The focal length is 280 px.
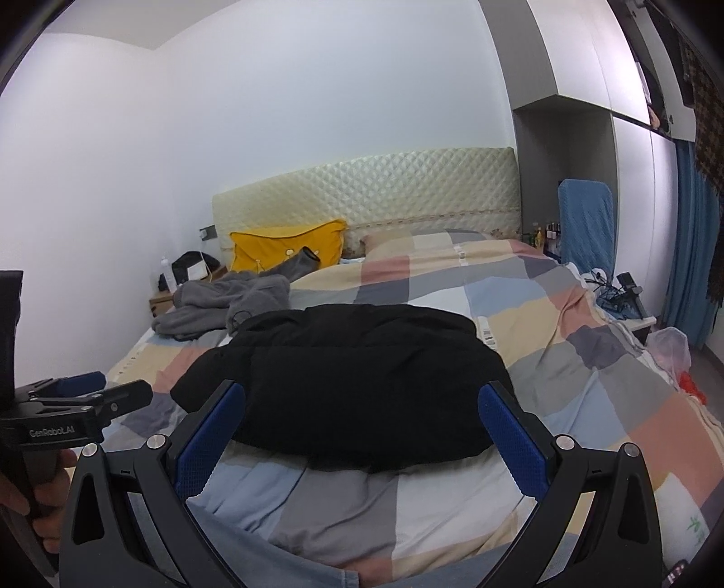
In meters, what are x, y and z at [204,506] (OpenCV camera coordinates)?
(-0.244, 0.323, 0.296)

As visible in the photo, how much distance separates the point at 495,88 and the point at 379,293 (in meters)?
1.365

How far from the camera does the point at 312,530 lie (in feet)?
0.852

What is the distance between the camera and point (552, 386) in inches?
16.24

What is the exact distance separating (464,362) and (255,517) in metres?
0.383

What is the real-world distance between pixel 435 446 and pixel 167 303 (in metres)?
1.624

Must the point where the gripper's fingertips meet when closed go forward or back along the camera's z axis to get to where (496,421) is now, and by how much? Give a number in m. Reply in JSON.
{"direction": "back", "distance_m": 0.036}

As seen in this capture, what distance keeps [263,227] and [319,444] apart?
1341mm

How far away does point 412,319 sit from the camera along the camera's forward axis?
464 millimetres

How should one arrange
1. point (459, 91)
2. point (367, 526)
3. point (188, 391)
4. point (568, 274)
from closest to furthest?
point (367, 526) → point (188, 391) → point (568, 274) → point (459, 91)

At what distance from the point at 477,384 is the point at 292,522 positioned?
0.319 m

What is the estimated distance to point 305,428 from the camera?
342mm

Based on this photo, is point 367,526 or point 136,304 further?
point 136,304

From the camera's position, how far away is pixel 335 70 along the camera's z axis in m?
1.148

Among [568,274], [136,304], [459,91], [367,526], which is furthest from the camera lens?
[136,304]

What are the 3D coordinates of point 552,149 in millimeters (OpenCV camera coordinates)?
(1092, -863, 1111)

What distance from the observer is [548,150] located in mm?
1120

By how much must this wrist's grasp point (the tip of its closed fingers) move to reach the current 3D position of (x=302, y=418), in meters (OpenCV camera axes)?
(-0.078, 0.120, 0.216)

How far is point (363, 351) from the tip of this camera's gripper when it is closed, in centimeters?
26.4

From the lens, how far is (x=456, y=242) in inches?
44.61

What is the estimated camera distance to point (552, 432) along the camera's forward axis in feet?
1.086

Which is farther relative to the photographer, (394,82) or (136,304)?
(136,304)

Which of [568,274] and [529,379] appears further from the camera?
[568,274]

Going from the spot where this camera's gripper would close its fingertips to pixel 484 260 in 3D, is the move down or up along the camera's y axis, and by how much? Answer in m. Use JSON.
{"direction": "up", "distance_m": 0.191}

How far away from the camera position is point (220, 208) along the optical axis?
56.58 inches

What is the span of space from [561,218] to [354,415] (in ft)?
3.795

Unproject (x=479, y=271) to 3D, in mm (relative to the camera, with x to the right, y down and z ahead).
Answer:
(420, -106, 904)
